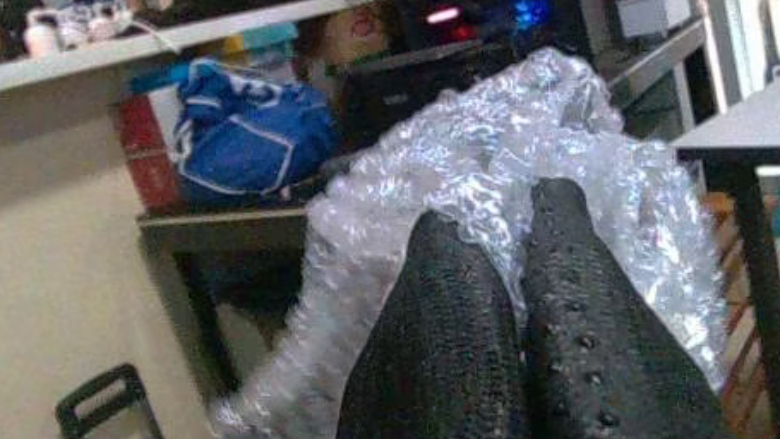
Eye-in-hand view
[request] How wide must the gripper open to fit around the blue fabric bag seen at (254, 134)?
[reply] about 25.5 cm
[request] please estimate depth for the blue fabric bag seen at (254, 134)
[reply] about 108.3 cm
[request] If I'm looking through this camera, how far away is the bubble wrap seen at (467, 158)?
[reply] about 10.9 cm
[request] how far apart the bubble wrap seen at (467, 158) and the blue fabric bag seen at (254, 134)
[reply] about 101.9 cm
